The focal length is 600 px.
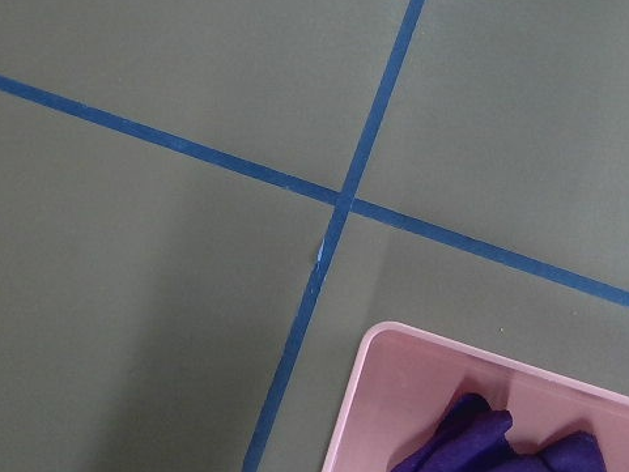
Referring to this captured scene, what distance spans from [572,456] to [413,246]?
16.3 cm

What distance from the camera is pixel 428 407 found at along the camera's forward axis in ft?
1.288

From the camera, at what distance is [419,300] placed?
1.320ft

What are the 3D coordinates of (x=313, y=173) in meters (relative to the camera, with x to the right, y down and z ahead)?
(-0.001, -0.043, 0.416)

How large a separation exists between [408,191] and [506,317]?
10.7 cm

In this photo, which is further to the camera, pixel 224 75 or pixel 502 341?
pixel 224 75

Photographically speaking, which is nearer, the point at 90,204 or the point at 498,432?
the point at 498,432

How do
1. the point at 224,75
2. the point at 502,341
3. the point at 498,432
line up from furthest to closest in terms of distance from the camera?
the point at 224,75, the point at 502,341, the point at 498,432

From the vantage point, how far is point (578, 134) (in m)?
0.413

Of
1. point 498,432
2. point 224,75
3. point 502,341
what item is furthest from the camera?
point 224,75

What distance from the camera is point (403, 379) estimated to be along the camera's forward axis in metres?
0.394

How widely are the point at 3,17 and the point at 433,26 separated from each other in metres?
0.307

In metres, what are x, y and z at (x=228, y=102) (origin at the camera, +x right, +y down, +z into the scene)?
(-0.060, -0.094, 0.424)

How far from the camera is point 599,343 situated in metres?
0.395

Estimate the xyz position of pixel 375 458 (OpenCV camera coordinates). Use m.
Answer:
(0.039, 0.141, 0.390)

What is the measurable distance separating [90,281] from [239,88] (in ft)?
0.541

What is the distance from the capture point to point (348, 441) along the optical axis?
391 mm

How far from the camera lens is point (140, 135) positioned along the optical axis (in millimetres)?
422

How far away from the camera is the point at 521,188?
409mm

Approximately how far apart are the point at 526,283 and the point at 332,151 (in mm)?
159

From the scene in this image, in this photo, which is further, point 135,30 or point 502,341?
point 135,30

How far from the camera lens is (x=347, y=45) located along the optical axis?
427 mm

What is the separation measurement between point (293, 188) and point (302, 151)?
1.09 inches
